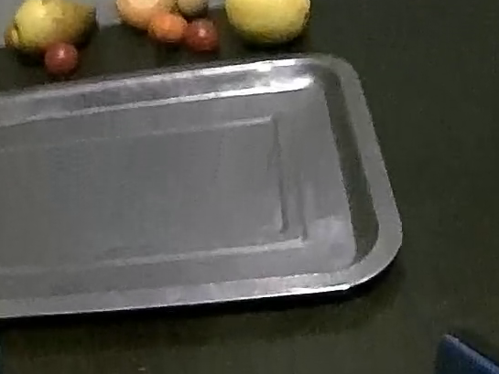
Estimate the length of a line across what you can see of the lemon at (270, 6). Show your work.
Physical span ≈ 5.8 cm
Opposite edges: (225, 0), (310, 12)
Apparent span = √((310 − 225)² + (12 − 0)²) = 86 px
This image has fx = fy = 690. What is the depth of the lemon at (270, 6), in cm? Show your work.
Distance = focal length × physical span / apparent span = 690 × 5.8 / 86 = 46.5 cm
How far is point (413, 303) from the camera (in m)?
0.287
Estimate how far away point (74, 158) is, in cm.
40.9
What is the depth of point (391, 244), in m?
0.307
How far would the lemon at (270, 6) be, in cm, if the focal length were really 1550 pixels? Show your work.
Distance = focal length × physical span / apparent span = 1550 × 5.8 / 86 = 104.5 cm
